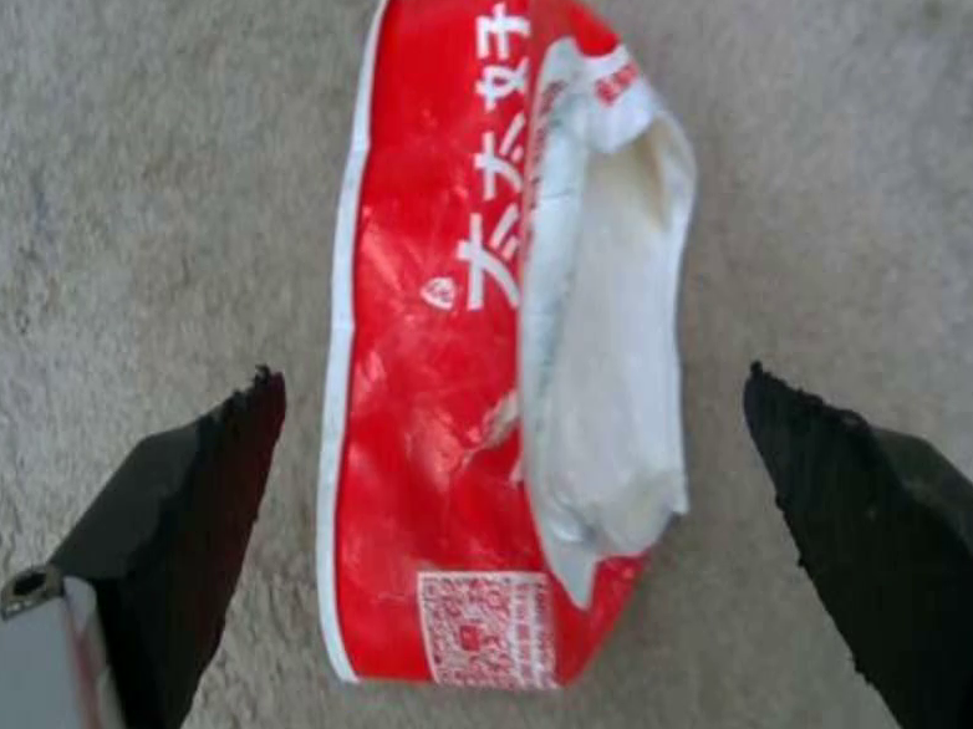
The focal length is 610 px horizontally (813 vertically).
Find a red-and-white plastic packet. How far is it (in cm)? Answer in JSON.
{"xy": [503, 449], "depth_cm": 15.8}
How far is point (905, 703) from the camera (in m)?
0.088
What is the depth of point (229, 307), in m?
0.202
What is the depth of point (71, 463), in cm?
20.6
